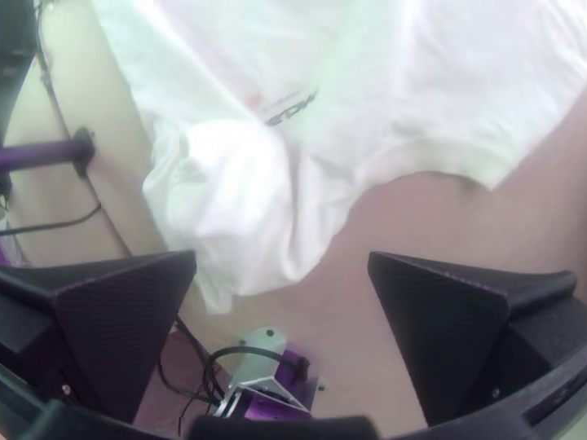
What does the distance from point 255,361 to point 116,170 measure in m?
0.25

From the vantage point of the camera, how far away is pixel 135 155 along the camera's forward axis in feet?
0.82

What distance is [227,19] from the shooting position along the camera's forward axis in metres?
0.20

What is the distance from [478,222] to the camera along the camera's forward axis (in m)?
0.20

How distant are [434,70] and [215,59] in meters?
0.18

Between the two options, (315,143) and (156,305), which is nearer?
(156,305)

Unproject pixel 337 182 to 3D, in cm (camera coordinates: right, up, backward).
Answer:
(3.4, 2.8, -21.0)

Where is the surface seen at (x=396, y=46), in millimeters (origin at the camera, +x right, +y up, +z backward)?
(82, 132, -176)

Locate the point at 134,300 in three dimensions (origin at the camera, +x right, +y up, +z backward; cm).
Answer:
(-4.4, -2.4, -6.7)

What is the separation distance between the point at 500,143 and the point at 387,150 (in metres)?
0.10

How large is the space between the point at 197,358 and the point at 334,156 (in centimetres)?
29.3

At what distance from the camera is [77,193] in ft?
0.95

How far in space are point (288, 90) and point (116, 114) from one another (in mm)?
192

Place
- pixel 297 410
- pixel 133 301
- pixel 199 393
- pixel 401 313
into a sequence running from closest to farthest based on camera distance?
pixel 133 301, pixel 401 313, pixel 297 410, pixel 199 393

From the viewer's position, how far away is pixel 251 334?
27.9cm

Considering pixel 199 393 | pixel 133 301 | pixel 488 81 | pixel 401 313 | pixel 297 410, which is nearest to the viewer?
pixel 133 301

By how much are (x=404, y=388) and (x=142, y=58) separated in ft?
1.51

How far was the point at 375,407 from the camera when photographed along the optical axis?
0.28 metres

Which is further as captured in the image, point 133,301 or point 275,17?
point 275,17

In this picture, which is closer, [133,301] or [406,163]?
[133,301]

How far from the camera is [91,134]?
10.20 inches

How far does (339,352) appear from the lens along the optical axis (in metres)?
0.26

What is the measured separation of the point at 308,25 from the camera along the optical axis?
185mm
